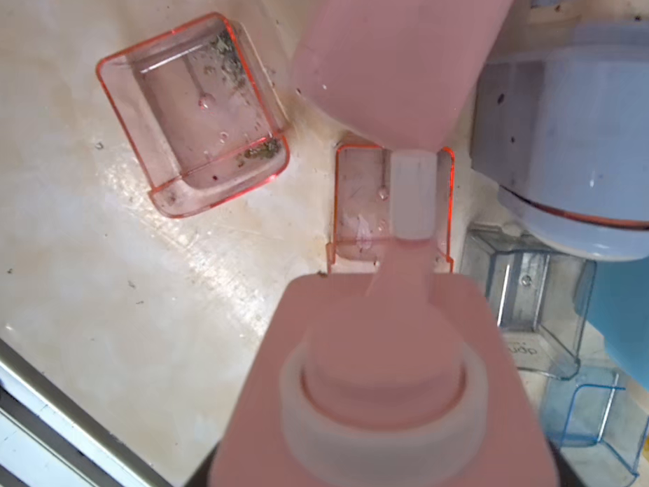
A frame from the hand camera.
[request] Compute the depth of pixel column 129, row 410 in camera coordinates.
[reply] 257 millimeters
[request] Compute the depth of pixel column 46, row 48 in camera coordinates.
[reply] 201 millimeters
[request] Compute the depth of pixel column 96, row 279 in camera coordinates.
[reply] 234 millimeters
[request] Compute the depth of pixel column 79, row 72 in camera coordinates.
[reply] 204 millimeters
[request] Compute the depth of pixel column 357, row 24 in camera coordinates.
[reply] 129 millimeters
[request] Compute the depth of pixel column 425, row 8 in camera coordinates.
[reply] 128 millimeters
